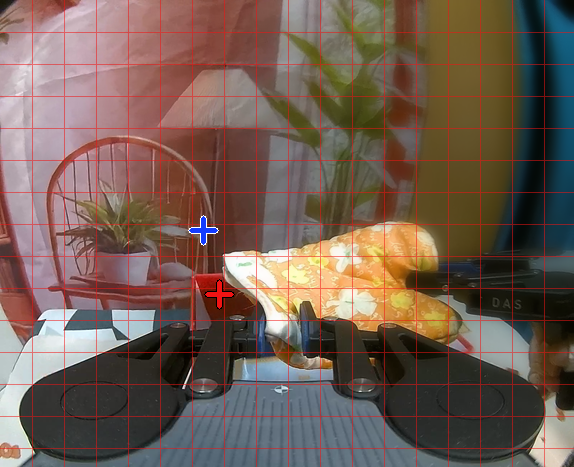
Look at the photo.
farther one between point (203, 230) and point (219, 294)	point (203, 230)
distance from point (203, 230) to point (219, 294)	0.222 m
